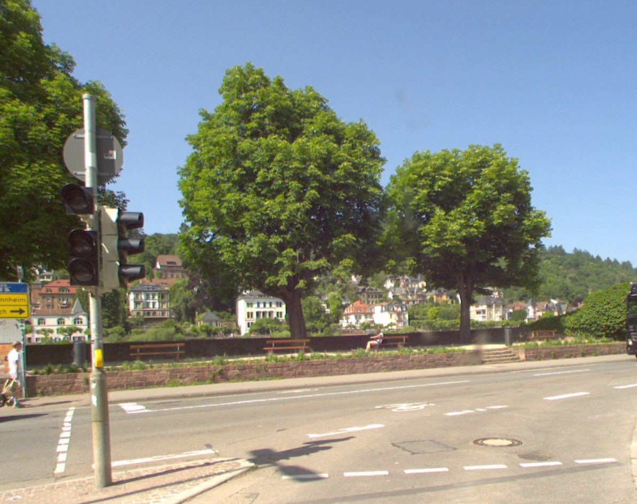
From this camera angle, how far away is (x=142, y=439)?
8.37 metres

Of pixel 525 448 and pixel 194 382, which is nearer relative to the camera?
pixel 525 448

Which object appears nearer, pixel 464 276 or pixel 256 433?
pixel 256 433

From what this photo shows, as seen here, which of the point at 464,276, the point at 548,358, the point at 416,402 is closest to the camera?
the point at 416,402

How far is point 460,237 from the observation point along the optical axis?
98.9 ft

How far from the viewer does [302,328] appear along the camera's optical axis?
28.1m

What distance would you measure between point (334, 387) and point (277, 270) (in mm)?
12416

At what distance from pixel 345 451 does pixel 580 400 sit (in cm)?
653

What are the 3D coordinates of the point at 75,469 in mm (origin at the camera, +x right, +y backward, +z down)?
(-3043, -6552, 2703)

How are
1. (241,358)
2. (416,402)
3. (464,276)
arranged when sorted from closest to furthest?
(416,402), (241,358), (464,276)

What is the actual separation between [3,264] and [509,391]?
21853mm

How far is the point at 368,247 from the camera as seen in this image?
103ft

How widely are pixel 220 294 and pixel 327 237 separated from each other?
772 centimetres

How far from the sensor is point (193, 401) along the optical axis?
14491 millimetres

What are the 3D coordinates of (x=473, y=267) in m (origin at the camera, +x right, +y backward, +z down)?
(10.20, -33.28, 0.98)

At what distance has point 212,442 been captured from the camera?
8.00 m

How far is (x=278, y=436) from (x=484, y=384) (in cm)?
850

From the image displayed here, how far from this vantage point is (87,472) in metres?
6.39

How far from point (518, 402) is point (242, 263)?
17003 mm

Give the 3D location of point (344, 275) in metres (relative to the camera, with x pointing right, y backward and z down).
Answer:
(1.33, -25.21, 1.16)

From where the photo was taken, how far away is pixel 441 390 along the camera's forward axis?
43.6 feet

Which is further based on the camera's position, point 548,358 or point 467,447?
point 548,358

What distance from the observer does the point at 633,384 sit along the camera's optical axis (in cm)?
1291
